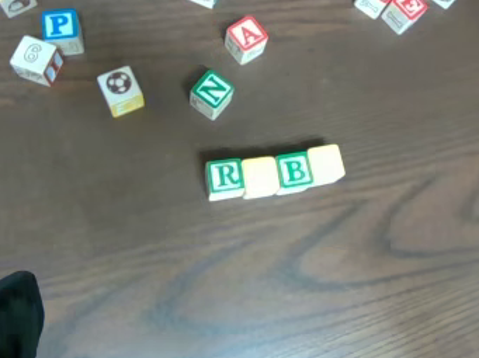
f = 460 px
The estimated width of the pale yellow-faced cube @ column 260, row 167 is 31 mm.
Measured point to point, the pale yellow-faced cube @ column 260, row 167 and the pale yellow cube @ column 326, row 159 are 61 mm apart.
